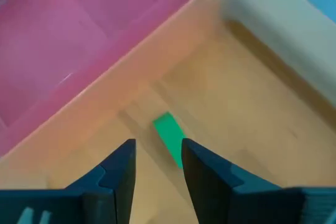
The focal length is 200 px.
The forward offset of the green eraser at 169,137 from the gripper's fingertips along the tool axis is 2.6 inches.
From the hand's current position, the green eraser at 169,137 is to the right.
